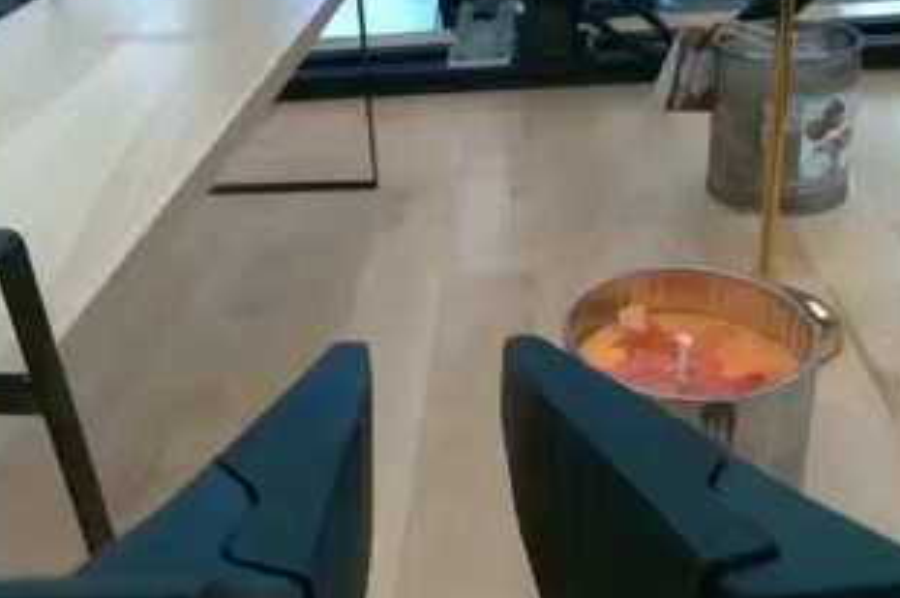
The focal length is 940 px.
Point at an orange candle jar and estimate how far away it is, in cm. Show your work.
Location: (698, 338)
Edge pixels: (609, 282), (811, 403)
Apparent size = sqrt((811 - 609)**2 + (403 - 282)**2) = 235 px
Real size ~ 7.5 cm
Distance = focal length * real size / apparent size = 940 * 7.5 / 235 = 30.0 cm
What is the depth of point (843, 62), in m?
0.49
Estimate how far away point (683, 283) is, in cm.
32.3
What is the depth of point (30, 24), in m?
0.52
